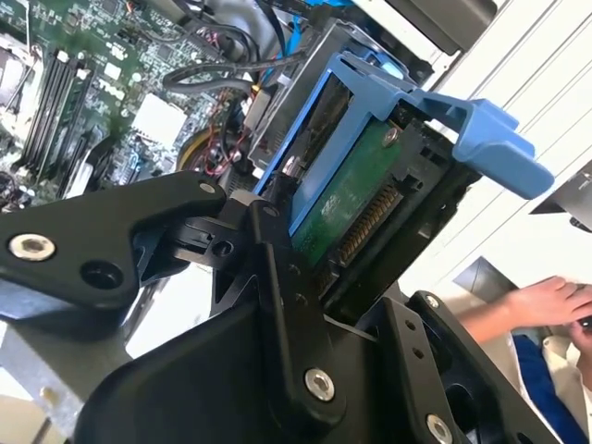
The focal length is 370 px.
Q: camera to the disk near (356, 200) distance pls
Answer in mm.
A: 105mm.
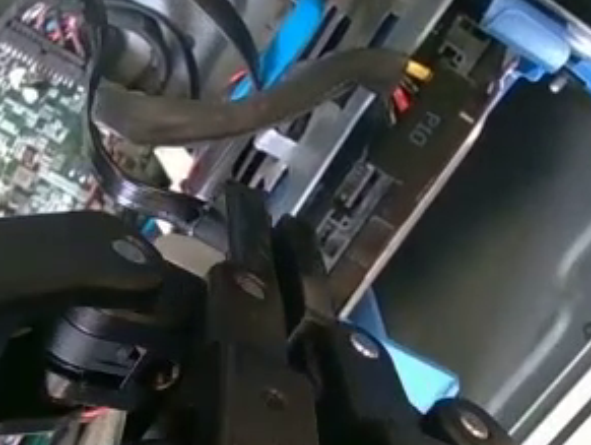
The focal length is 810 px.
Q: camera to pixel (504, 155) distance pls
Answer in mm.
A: 261mm.
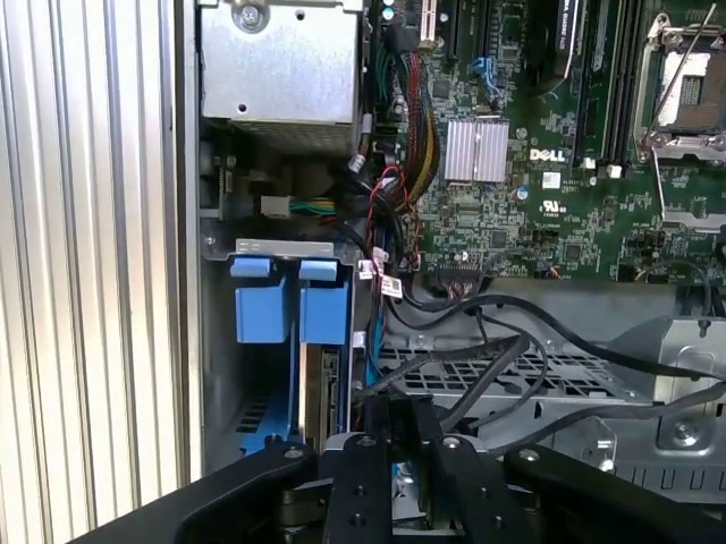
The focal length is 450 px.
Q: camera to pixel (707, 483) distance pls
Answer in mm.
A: 286mm.
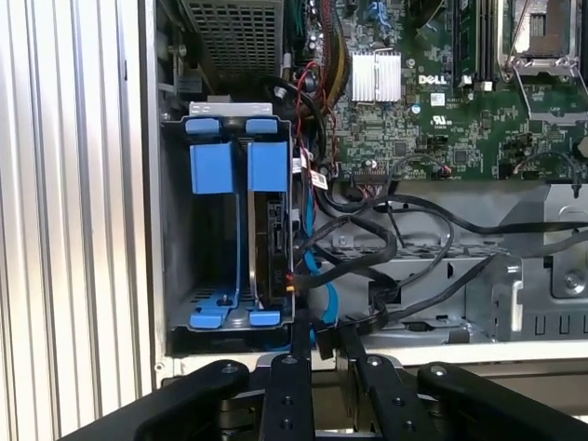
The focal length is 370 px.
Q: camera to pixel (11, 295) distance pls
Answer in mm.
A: 341mm.
